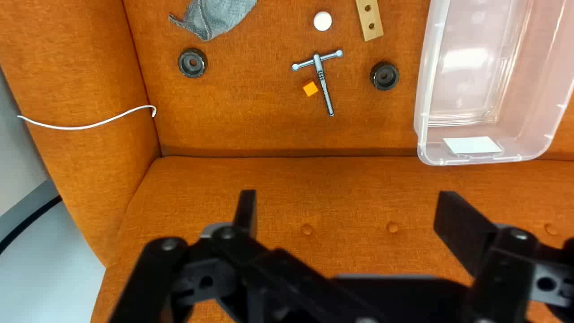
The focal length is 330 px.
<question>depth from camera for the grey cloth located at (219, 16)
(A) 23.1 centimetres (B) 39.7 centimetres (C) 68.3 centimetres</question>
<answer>C</answer>
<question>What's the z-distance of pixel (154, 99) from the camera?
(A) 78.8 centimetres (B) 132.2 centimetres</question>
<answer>A</answer>
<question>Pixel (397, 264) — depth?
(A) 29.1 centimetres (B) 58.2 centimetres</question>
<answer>B</answer>
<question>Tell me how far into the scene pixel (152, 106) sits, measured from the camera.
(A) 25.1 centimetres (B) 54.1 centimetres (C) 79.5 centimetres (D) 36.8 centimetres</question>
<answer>C</answer>
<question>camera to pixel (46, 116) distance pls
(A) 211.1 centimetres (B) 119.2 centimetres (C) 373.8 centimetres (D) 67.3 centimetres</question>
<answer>D</answer>
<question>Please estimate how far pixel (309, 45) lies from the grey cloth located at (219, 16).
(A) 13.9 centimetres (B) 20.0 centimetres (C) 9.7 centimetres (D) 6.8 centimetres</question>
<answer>B</answer>
